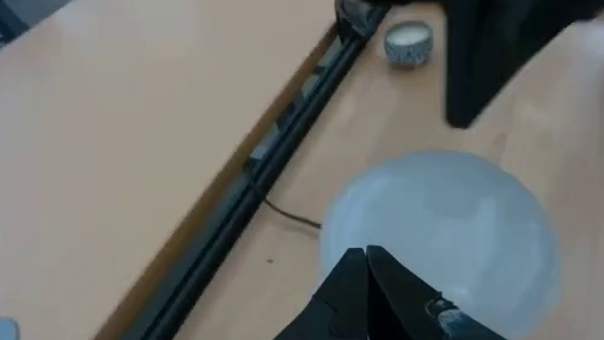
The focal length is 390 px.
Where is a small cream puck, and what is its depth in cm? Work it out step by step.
Pixel: (408, 42)
Opposite edges: (384, 44), (432, 44)
Apparent span = 432 - 384 = 48 px
True span ~ 6.1 cm
Depth = focal length * true span / apparent span = 390 * 6.1 / 48 = 49.6 cm
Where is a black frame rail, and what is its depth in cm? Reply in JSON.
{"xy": [245, 207], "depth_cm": 39.3}
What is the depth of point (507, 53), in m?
0.175
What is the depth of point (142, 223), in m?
0.382
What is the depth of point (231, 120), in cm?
45.6
